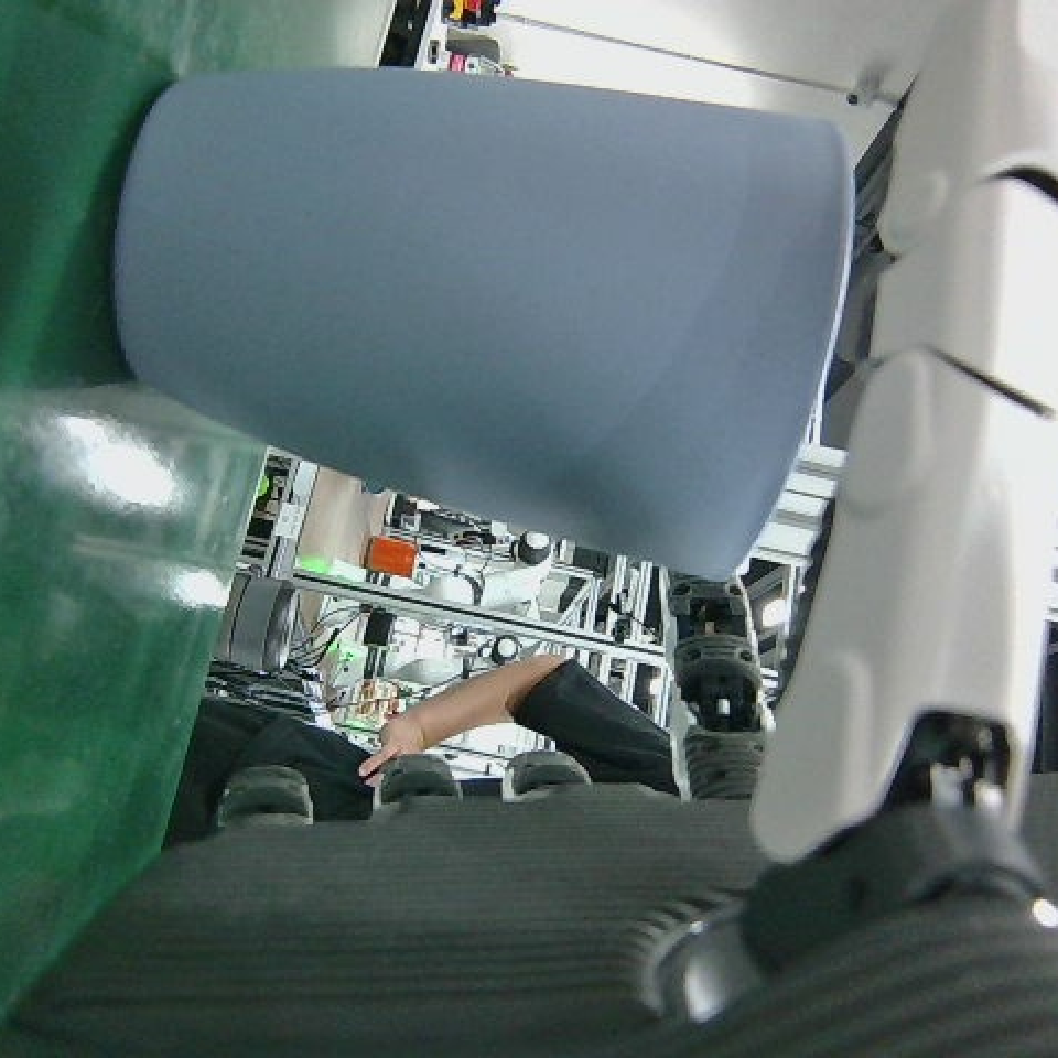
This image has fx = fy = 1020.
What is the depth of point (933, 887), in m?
0.084
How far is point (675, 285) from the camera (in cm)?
13.7
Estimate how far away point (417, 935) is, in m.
0.104
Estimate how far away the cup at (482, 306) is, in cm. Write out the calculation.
Physical span ≈ 10.5 cm
Endpoints: (116, 252), (829, 358)
Apparent span = sqrt((829 - 116)^2 + (358 - 252)^2) = 721 px
Depth = focal length * physical span / apparent span = 1020 * 10.5 / 721 = 14.9 cm
